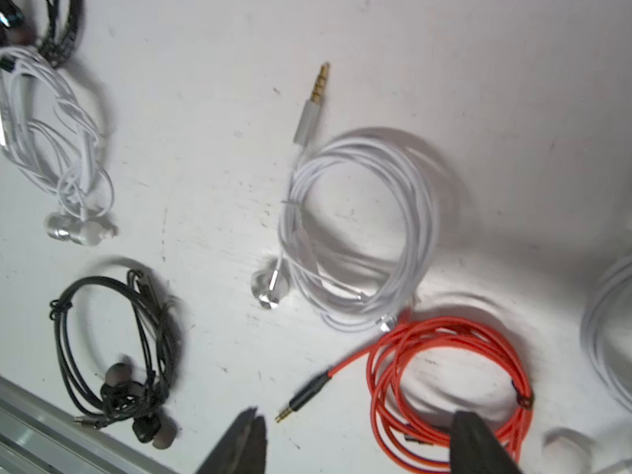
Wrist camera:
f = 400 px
1. Range to the point at column 110, row 228, in centimetres? Number only.
22.4
2. distance from the point at column 38, row 75 to the point at column 489, row 312, in centimetres? Number only.
22.4
3. Give me the range from the camera to the point at column 38, row 75. (in centimetres) Number only.
19.6
4. Which is nearest the camera out of the point at column 188, row 375 and the point at column 489, row 312?
point at column 489, row 312
